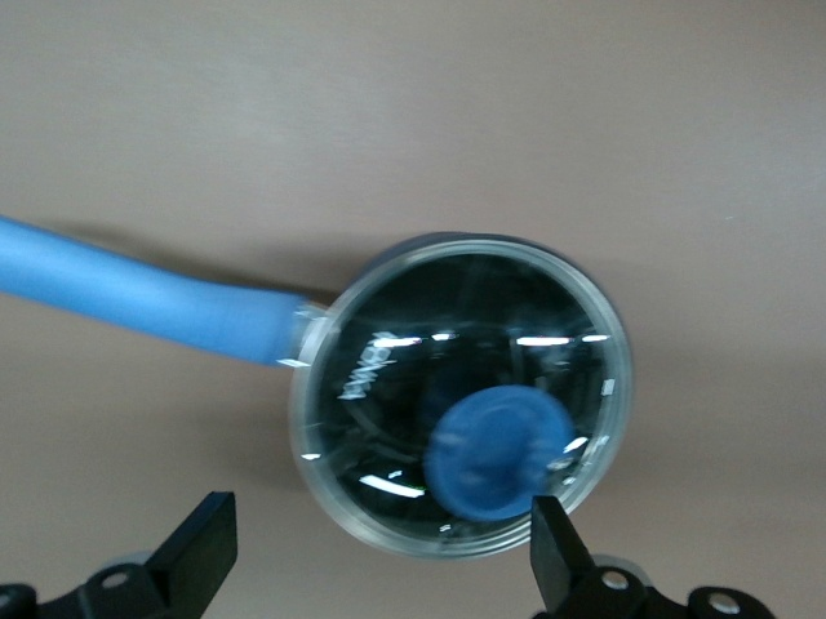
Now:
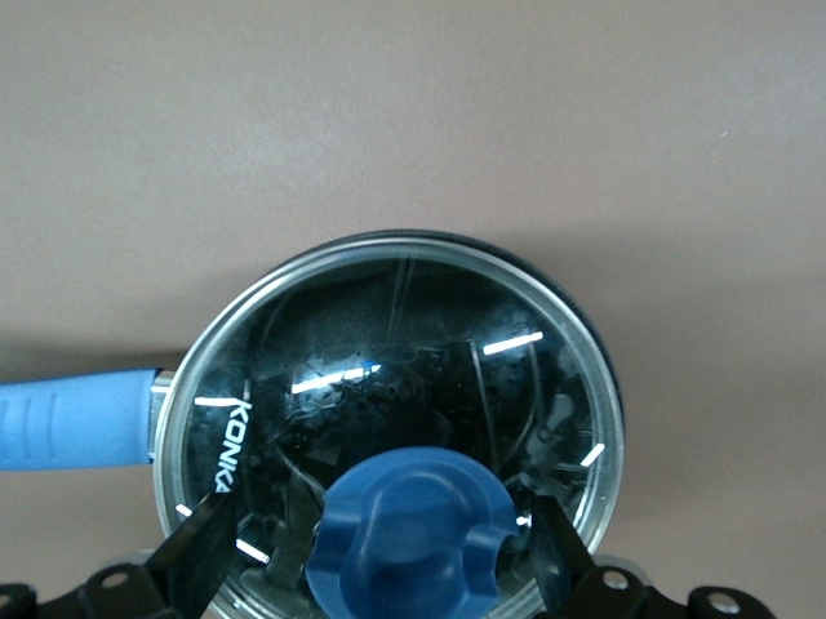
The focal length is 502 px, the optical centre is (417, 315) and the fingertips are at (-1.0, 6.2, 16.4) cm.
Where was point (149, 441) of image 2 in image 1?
[286, 350]
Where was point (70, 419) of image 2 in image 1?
[245, 320]
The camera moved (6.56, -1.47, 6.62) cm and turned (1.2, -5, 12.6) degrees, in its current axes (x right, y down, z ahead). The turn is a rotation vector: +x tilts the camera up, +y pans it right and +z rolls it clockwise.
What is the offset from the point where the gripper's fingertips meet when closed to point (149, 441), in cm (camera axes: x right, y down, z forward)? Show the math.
Same point in image 1: (286, 350)
Lens distortion: small
Without the rotation = (286, 350) rotated by (-1.2, 5, -12.6) degrees = (343, 382)
Shift in x = 343 - 149 = 194 px
Pixels from centre = 343 - 417 = -74 px
Depth = (focal length * move right - pixels from centre * move ahead) / shift = (502 * 6.56 - (-74) * 6.62) / 194 = (3293.12 - (-489.88)) / 194 = 3783 / 194 = 19.5 cm
Right of the camera = (x - centre x) * depth / focal length = (149 - 417) * 19.5 / 502 = -10.4 cm
Down from the camera = (y - centre y) * depth / focal length = (441 - 315) * 19.5 / 502 = 4.9 cm
Offset = (right, down, depth) - fingertips = (-10.4, 4.9, 19.5) - (-1.0, 6.2, 16.4) = (-9.4, -1.3, 3.1) cm
Would closing now pinch that exact spot? no
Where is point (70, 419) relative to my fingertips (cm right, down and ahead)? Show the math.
Same point in image 1: (245, 320)
Lens distortion: small
Without the rotation = (245, 320) rotated by (-1.2, 5, -12.6) degrees = (298, 362)
Shift in x = 298 - 70 = 228 px
Pixels from centre = 298 - 417 = -119 px
Depth = (focal length * move right - pixels from centre * move ahead) / shift = (502 * 6.56 - (-119) * 6.62) / 228 = (3293.12 - (-787.78)) / 228 = 4080.9 / 228 = 17.9 cm
Right of the camera ≈ -12.5 cm
Down from the camera ≈ 3.8 cm
Offset = (right, down, depth) - fingertips = (-12.5, 3.8, 17.9) - (-1.0, 6.2, 16.4) = (-11.5, -2.4, 1.5) cm
Would closing now pinch that exact spot? no
